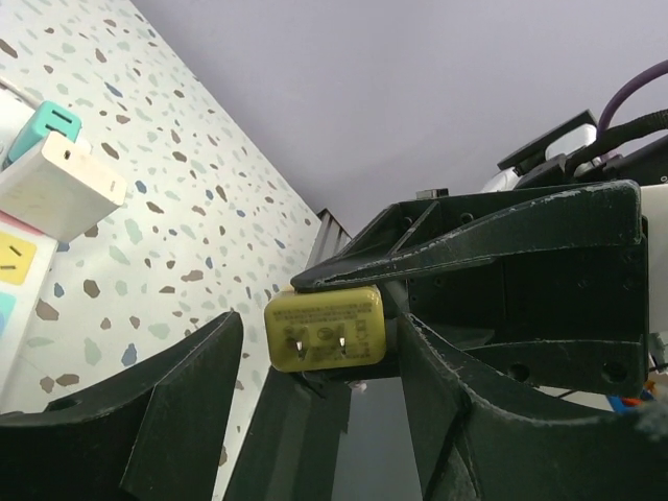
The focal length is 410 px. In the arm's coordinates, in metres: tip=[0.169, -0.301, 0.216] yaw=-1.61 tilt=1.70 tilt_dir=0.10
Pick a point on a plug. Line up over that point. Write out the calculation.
Plug: at (325, 329)
Spot straight below the gripper: (318, 320)
Offset right in the image ≈ -0.004 m
Offset up in the image ≈ -0.010 m
Image right, in the arm's axes = (cos(yaw), sin(yaw)) = (cos(-1.61), sin(-1.61)) = (-0.039, -0.999)
Image up, in the arm's axes = (-sin(yaw), cos(yaw)) = (0.999, -0.039)
Move = offset right × image right + offset up × image up = -0.004 × (-0.039, -0.999) + (-0.010) × (0.999, -0.039) = (-0.010, 0.004) m
Goal = tip + move = (0.169, -0.301) + (-0.010, 0.004) = (0.159, -0.297) m
Distance to move = √((-0.010)² + 0.004²) = 0.011 m
Lined up to begin with (within 0.02 m)? 0.011 < 0.02, so yes
